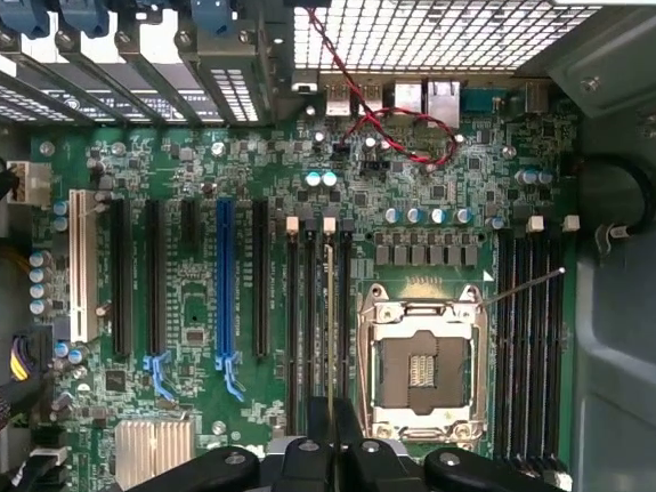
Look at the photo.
**Planning a pinch grasp on the CPU socket seen at (423, 364): how wide is it?**
7.1 cm

